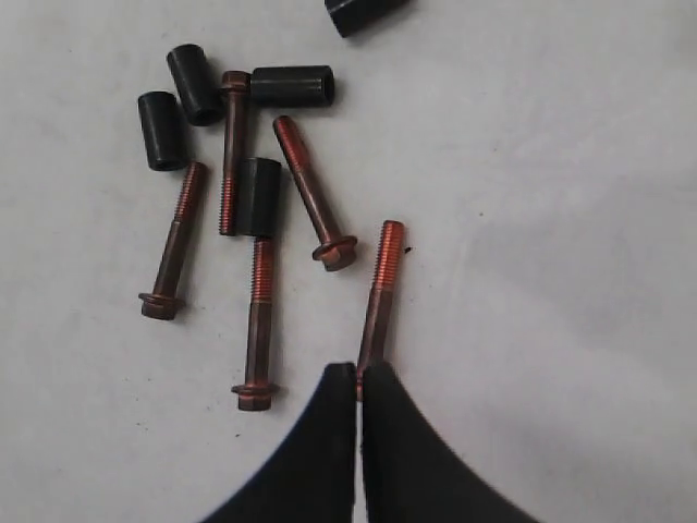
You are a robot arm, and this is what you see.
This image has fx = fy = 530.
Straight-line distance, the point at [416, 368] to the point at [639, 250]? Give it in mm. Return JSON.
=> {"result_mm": 97}
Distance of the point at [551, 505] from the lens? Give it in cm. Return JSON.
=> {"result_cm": 20.3}
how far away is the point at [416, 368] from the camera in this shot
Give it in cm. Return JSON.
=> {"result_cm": 22.0}
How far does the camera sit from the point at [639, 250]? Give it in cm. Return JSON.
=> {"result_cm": 20.1}
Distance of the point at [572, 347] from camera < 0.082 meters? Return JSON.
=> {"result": false}
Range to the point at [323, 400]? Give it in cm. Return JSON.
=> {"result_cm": 9.8}
